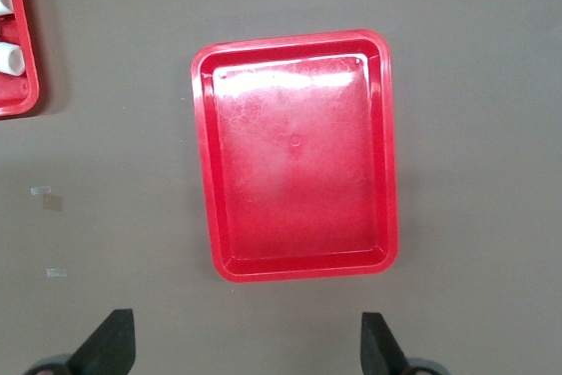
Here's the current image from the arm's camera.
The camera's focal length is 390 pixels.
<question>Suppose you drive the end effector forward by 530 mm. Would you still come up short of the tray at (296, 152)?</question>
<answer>no</answer>
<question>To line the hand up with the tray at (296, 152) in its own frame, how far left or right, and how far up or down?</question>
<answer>The gripper should go 4.3 cm right and 5.3 cm up.</answer>
